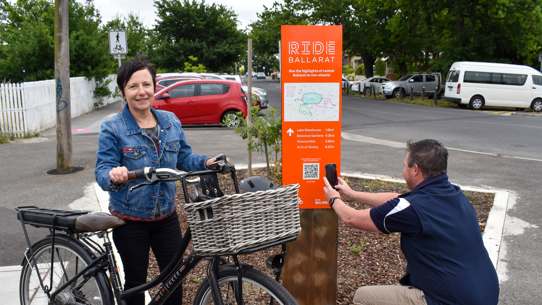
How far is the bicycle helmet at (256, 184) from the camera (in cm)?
233.8
